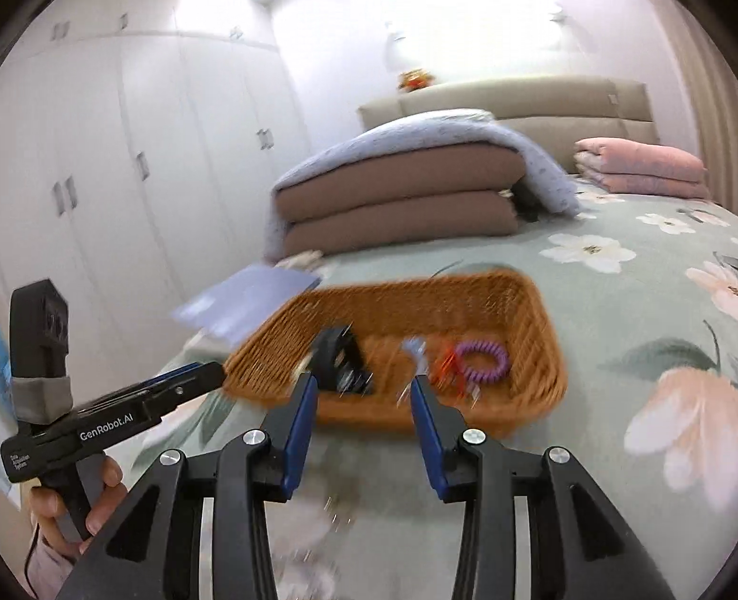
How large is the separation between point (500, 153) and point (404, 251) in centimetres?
31.8

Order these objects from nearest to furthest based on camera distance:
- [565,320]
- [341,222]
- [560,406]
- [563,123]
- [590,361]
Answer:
[560,406]
[590,361]
[565,320]
[341,222]
[563,123]

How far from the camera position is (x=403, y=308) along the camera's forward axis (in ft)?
1.069

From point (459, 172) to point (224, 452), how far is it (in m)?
0.653

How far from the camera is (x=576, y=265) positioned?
0.382m

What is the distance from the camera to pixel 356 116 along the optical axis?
1.726m

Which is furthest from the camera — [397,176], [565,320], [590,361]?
[397,176]

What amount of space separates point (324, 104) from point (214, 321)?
6.435 feet

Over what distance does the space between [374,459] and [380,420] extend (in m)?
0.063

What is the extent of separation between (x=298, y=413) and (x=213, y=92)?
71.04 inches

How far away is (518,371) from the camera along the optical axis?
0.206 metres

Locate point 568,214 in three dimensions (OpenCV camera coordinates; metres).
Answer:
(0.497, -0.216, 0.582)

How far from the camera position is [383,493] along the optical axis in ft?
0.570

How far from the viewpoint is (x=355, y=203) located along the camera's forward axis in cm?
68.4

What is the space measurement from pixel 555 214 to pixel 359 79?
1678mm

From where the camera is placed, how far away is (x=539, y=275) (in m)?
0.388

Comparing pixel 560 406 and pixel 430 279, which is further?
pixel 430 279

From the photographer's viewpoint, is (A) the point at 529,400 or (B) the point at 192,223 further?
(B) the point at 192,223

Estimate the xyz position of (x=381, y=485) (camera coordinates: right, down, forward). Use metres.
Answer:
(0.009, 0.133, 0.179)

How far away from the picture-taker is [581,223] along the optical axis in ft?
1.797

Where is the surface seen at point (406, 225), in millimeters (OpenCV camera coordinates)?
(87, -170, 653)

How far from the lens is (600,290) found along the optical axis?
0.999 ft
